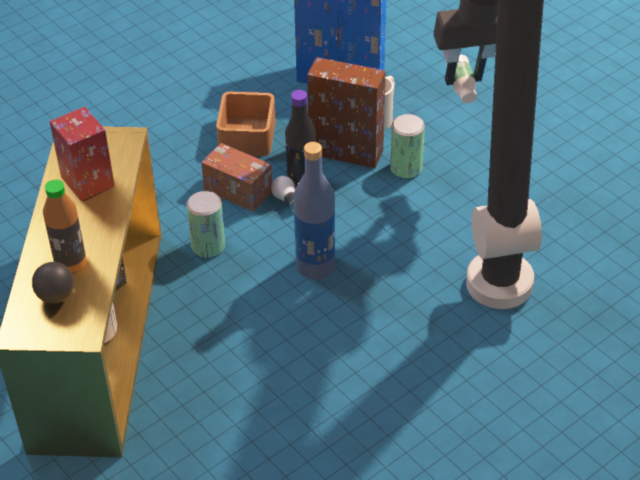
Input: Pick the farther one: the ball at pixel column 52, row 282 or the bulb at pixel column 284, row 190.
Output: bulb
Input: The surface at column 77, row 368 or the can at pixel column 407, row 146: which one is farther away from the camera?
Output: can at pixel column 407, row 146
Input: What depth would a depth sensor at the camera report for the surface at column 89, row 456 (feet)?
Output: 7.4
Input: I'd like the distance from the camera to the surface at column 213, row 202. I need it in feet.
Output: 8.2
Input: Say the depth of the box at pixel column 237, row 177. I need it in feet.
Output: 8.6
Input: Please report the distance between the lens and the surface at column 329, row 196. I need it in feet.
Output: 7.9
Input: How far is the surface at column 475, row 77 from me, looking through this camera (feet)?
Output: 8.4
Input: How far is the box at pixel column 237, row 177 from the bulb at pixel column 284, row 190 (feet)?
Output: 0.3
